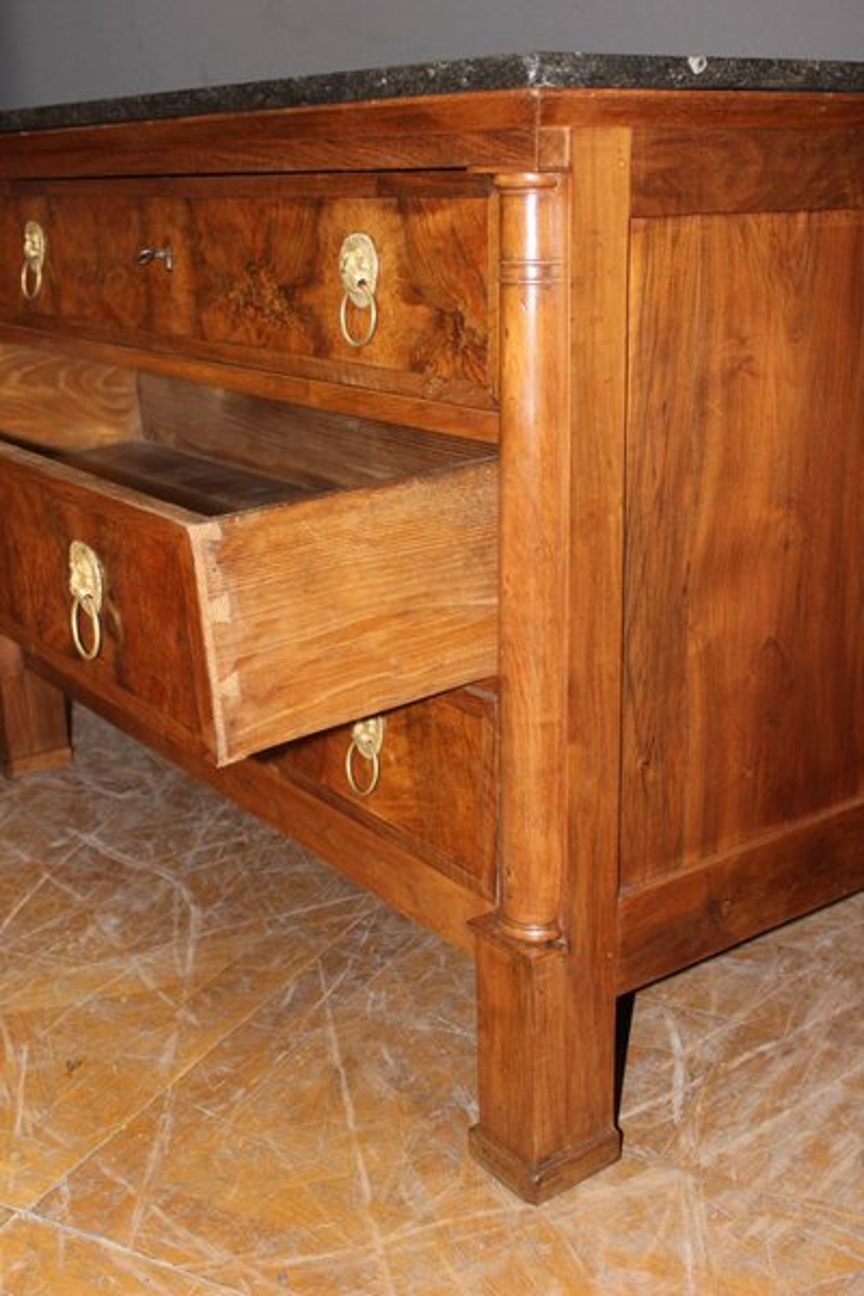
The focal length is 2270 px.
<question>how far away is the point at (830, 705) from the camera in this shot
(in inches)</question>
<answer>76.7 inches.</answer>
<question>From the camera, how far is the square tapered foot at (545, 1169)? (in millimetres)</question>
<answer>1799 millimetres.</answer>
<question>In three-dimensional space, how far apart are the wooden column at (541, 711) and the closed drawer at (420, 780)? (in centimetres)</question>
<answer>19.9 centimetres.</answer>
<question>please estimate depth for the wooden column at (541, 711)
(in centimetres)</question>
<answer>171.5 centimetres.</answer>
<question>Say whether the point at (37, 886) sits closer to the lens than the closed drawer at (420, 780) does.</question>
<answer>No.</answer>
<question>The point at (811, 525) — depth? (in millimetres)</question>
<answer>1866 millimetres.</answer>
